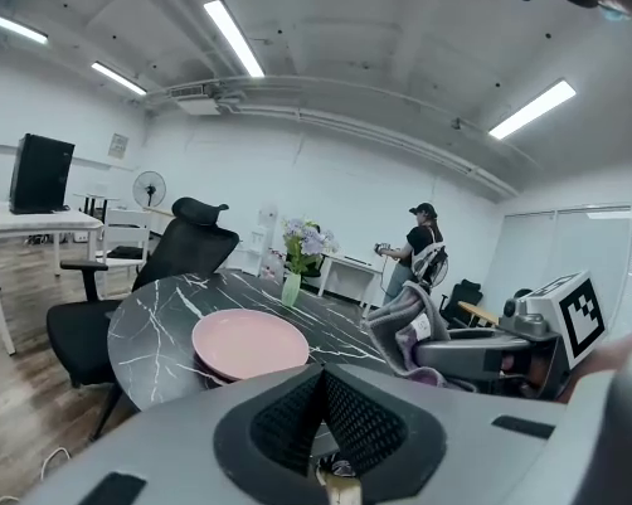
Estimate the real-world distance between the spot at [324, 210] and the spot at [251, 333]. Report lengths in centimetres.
approx. 283.2 centimetres
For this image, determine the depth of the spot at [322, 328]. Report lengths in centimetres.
approx. 58.0 centimetres
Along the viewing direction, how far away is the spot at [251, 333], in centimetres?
approx. 43.4 centimetres
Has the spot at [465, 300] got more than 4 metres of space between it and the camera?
nope
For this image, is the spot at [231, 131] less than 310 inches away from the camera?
yep
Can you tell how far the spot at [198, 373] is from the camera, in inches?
approx. 10.3 inches
